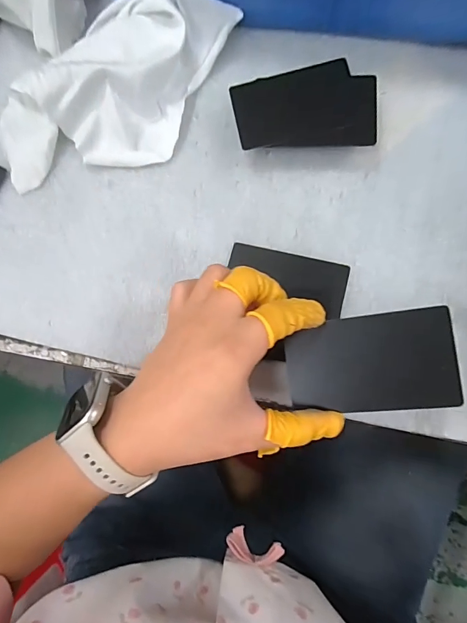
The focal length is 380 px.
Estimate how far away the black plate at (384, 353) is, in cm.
21.7
